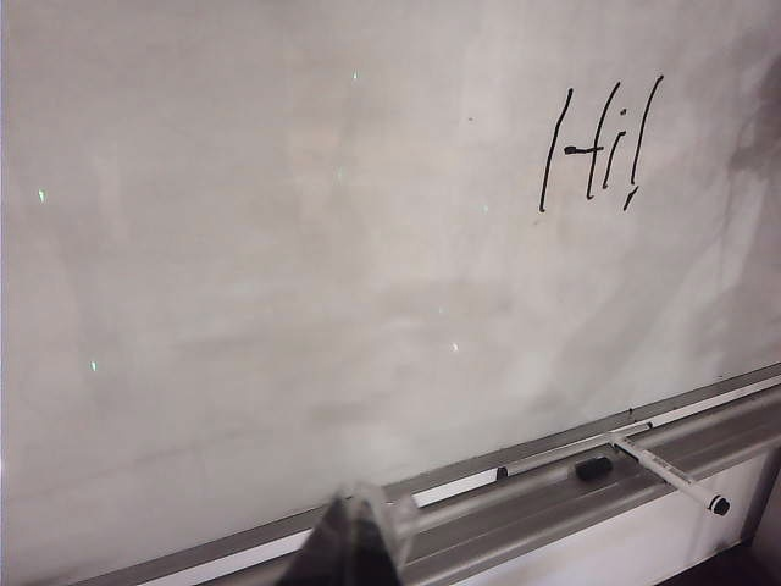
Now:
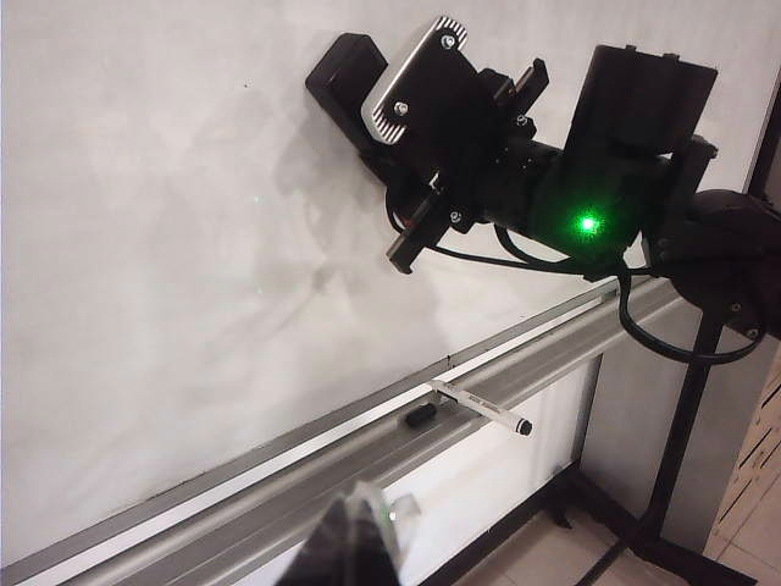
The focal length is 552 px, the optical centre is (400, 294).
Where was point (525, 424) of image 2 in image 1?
[721, 502]
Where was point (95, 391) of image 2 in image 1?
[293, 395]
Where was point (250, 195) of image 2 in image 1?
[456, 222]
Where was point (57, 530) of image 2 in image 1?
[241, 520]
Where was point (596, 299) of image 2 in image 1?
out of view
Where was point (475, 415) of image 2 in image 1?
[658, 481]
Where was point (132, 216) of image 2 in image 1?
[349, 235]
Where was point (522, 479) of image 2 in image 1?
[680, 551]
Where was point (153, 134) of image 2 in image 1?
[378, 159]
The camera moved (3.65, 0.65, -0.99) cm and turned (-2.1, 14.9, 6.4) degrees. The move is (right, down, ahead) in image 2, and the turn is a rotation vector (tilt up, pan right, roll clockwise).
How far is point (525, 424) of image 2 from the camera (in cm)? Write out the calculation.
In image 1: (721, 502)
Lens distortion: small
Without the rotation = (721, 502) rotated by (2.1, -14.9, -6.4) degrees = (565, 433)
Disparity in x = 565 − 525 = 40 px
Pixels from centre = 565 − 400 = 165 px
Depth = (focal length × move right − pixels from centre × move ahead) ÷ disparity = (552 × 3.65 − 165 × (-0.99)) ÷ 40 = (2014.8 − (-163.35)) ÷ 40 = 2178.15 ÷ 40 = 54.5 cm
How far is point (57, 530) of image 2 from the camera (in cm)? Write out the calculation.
In image 1: (241, 520)
Lens distortion: small
Without the rotation = (241, 520) rotated by (2.1, -14.9, -6.4) degrees = (103, 547)
Disparity in x = 103 − 57 = 46 px
Pixels from centre = 103 − 400 = -297 px
Depth = (focal length × move right − pixels from centre × move ahead) ÷ disparity = (552 × 3.65 − (-297) × (-0.99)) ÷ 46 = (2014.8 − 294.03) ÷ 46 = 1720.77 ÷ 46 = 37.4 cm
